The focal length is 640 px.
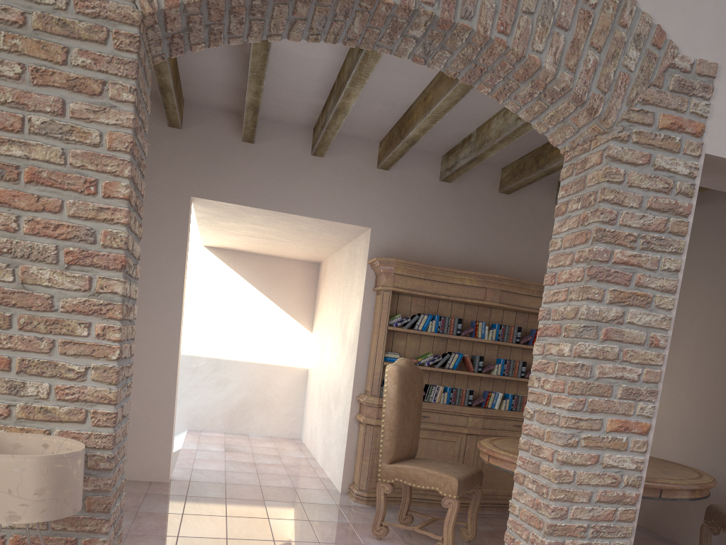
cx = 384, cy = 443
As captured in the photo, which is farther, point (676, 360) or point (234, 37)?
point (676, 360)

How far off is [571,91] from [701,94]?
0.57 m

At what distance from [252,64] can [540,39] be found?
176 cm

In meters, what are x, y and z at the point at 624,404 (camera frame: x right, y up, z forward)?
(1.03, 0.17, 2.78)

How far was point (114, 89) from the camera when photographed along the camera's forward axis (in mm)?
2114

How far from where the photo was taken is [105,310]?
7.28 feet

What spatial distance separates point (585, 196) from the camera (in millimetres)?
2713

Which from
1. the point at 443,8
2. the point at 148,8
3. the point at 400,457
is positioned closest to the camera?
the point at 148,8

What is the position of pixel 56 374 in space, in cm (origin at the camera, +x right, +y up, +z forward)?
(-113, 24, 222)

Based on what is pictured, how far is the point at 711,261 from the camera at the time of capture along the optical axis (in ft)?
17.0

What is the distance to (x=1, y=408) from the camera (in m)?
2.19

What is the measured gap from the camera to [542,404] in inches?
116

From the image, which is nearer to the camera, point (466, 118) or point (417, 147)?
point (466, 118)

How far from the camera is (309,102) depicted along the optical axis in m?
4.48

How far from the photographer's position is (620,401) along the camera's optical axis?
9.09ft

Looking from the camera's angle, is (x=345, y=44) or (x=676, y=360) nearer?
(x=345, y=44)

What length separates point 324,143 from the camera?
472cm

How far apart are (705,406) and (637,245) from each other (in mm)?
2932

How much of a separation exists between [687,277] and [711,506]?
2232mm

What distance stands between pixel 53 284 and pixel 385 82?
274 centimetres

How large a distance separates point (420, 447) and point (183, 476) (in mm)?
2035

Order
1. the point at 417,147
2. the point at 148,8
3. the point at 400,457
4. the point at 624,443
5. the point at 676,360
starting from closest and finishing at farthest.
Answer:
the point at 148,8, the point at 624,443, the point at 400,457, the point at 417,147, the point at 676,360

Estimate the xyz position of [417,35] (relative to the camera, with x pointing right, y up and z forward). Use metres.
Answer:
(0.13, 1.58, 2.48)
